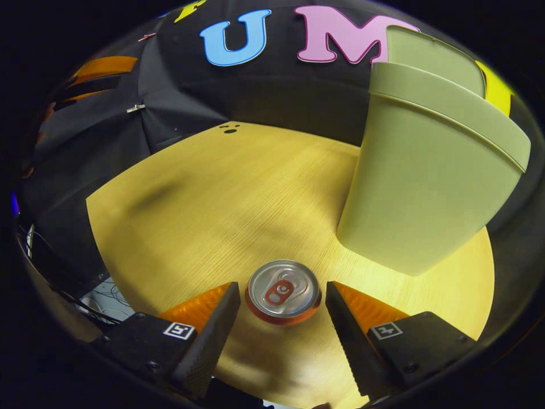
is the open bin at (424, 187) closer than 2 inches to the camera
No
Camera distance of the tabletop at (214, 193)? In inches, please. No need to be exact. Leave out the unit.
15
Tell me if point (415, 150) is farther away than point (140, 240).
No
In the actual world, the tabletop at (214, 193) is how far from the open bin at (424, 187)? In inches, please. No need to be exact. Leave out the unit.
15
